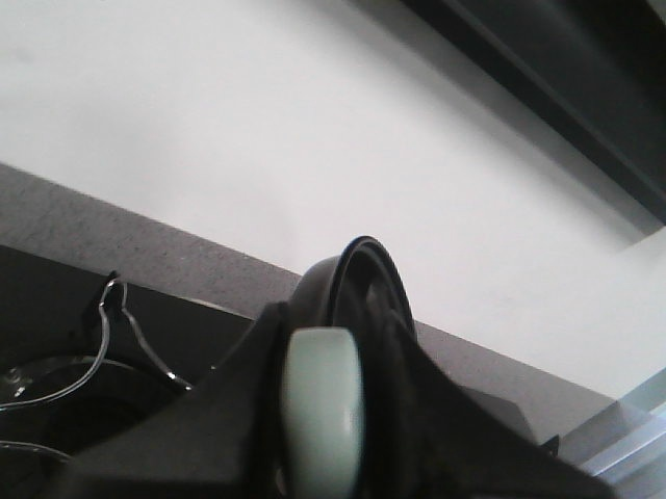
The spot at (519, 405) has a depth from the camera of 757 mm.
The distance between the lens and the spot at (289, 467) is 86 mm.
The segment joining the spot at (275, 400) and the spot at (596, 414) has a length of 1028 mm.
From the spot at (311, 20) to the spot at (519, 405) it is 620 mm.
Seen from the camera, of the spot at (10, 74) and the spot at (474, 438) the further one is the spot at (10, 74).
